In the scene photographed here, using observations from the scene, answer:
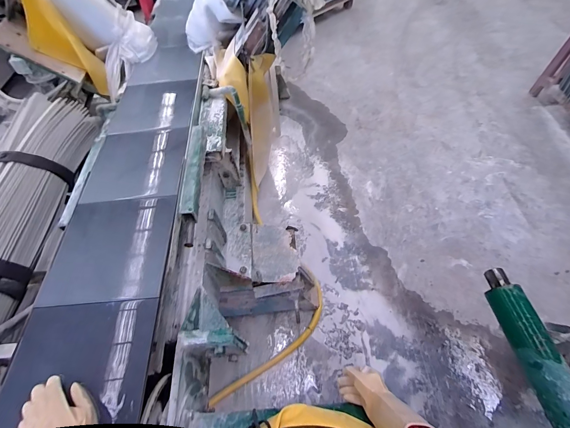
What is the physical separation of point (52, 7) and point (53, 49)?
0.15 metres

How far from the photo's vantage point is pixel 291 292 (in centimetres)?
113.7

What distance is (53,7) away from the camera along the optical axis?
42.87 inches

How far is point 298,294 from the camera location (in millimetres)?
1152

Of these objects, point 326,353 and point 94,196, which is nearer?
point 94,196

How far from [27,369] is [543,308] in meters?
2.01

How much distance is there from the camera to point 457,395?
118.8cm

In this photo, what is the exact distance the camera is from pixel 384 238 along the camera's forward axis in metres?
1.60

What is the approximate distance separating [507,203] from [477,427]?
1.27m

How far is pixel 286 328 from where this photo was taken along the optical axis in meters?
1.32

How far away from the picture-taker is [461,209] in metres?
1.70

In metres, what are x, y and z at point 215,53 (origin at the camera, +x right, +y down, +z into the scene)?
(-0.318, -0.727, 1.275)

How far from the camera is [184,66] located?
4.827 feet

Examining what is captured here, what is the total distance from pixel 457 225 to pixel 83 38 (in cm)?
208.5

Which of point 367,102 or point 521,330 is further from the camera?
point 367,102

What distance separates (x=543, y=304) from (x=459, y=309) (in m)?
0.43

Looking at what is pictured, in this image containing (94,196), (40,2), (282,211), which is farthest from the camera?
(282,211)

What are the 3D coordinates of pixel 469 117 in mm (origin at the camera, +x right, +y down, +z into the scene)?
(1419, -741, 2154)

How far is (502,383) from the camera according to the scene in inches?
48.58

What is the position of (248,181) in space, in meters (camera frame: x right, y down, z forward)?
(-0.207, -0.182, 1.589)

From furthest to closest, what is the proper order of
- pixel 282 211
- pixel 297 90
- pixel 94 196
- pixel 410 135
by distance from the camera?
1. pixel 297 90
2. pixel 410 135
3. pixel 282 211
4. pixel 94 196

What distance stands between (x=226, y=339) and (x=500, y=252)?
5.283ft

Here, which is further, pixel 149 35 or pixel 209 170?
pixel 149 35
